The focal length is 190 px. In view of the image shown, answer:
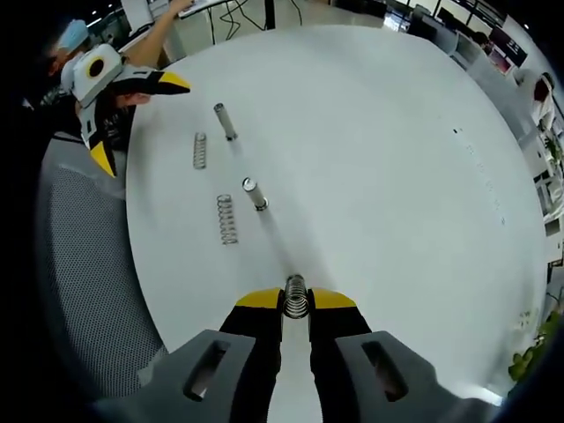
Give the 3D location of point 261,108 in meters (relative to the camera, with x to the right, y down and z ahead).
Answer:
(-0.040, -0.142, 0.239)

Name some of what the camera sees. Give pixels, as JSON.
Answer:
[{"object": "held spring", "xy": [297, 297]}]

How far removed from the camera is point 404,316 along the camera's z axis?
0.513 ft

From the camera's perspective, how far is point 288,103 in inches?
9.51

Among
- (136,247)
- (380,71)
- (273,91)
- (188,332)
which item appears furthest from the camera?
(380,71)

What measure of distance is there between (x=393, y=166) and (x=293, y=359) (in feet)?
0.85

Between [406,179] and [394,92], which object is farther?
[394,92]

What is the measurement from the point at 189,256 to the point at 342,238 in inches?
6.62

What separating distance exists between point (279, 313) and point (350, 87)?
1.071ft

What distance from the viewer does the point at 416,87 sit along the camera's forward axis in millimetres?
271

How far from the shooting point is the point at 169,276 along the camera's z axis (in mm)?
174

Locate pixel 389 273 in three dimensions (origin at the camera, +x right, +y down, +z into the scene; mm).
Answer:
(110, 72, 173)

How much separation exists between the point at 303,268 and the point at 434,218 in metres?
0.18

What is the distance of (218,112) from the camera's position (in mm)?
174

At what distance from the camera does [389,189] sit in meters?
0.20

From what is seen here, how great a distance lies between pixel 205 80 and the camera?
27.1 centimetres

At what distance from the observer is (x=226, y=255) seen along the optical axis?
0.18 metres

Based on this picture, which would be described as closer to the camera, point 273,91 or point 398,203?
point 398,203
